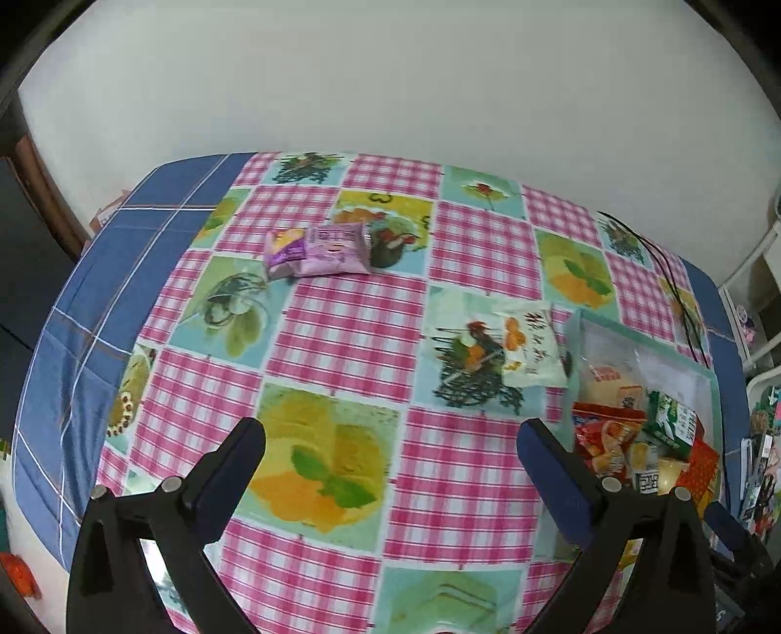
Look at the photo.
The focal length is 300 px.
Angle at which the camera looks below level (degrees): 60
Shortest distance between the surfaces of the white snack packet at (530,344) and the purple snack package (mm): 117
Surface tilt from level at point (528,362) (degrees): 12
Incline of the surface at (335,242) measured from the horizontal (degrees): 11
